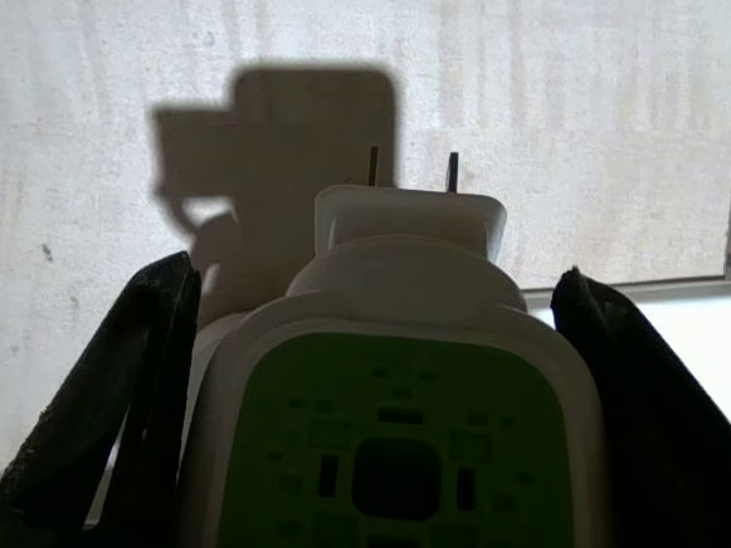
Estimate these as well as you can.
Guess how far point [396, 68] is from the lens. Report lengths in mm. About 238 mm.
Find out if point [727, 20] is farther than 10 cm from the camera Yes
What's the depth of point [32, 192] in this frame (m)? Estimated at 0.228 m.
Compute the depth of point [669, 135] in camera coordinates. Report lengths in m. Looks like 0.248 m.
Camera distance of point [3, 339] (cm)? It's about 23.1 cm away.
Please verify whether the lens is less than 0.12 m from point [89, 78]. No
